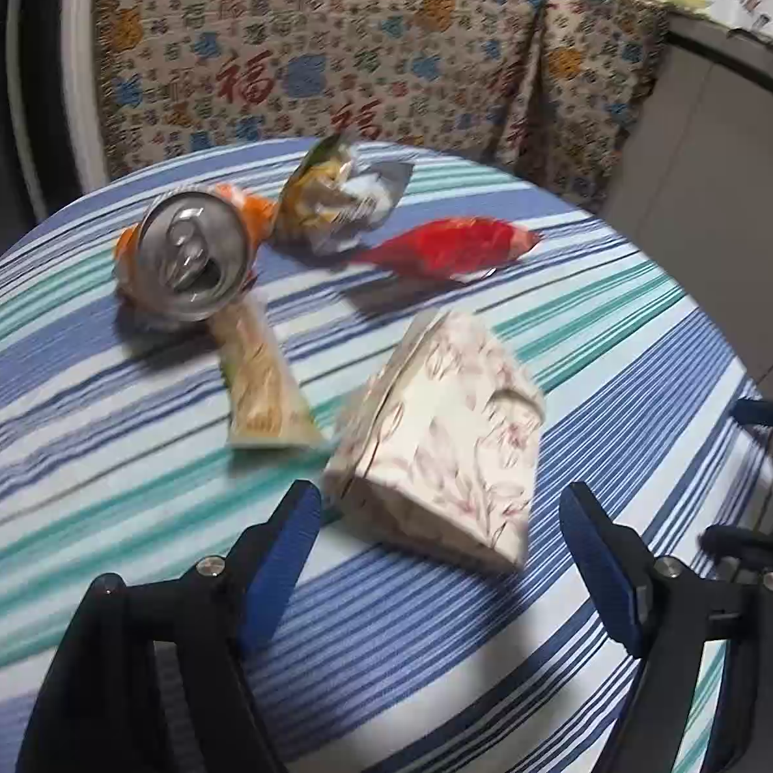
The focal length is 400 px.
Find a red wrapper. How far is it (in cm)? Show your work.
Pixel: (452, 249)
Edges: (444, 217), (444, 281)
Size in pixels = 281 - 217 = 64 px
Physical size ≈ 3.8 cm
Distance from the camera = focal length * physical size / size in pixels = 400 * 3.8 / 64 = 23.8 cm
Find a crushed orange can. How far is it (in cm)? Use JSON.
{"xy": [191, 252], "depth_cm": 14.6}
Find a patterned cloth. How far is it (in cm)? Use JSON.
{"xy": [328, 57], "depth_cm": 60.2}
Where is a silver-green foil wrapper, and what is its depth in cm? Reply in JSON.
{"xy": [341, 200], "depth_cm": 21.0}
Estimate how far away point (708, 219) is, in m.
0.63
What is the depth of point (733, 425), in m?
0.21
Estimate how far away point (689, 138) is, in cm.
59.6
